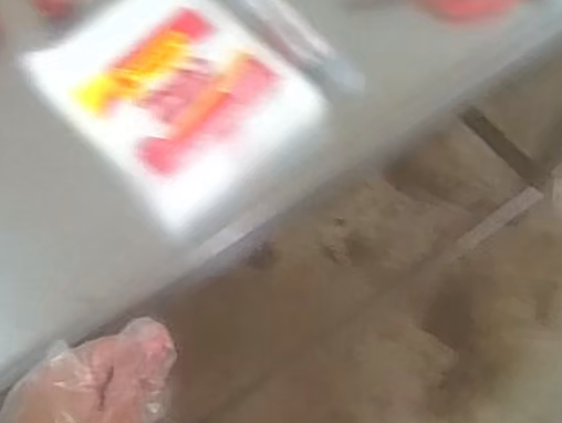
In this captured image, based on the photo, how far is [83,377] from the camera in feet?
1.20

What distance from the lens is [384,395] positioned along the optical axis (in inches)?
53.02

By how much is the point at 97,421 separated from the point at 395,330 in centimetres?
108.5

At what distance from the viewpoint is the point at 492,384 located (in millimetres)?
1349

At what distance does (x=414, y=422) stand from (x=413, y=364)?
10.4 centimetres

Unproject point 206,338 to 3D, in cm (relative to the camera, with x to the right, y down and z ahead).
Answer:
(-13.8, 23.4, 135.1)

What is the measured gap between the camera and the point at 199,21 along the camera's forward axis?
635 millimetres

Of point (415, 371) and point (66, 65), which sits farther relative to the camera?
point (415, 371)

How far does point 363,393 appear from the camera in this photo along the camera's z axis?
1.34m

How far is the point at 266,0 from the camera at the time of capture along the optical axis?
25.48 inches

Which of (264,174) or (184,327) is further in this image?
(184,327)

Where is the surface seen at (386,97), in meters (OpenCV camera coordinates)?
(0.084, -0.091, 0.601)

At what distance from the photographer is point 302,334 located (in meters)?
1.37

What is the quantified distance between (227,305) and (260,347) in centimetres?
10.3

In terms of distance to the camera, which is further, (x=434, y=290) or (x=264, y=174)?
(x=434, y=290)

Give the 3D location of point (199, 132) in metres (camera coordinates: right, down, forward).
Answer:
(-0.065, -0.063, 0.589)

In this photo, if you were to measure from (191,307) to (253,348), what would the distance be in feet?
0.46

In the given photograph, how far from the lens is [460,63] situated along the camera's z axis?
2.004 ft

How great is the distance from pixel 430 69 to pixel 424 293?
34.09 inches

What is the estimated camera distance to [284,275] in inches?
56.93

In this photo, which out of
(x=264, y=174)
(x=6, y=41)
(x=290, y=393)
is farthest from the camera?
(x=290, y=393)

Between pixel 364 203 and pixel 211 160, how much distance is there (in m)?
0.95

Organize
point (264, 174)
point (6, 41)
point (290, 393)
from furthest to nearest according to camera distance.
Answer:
point (290, 393)
point (6, 41)
point (264, 174)
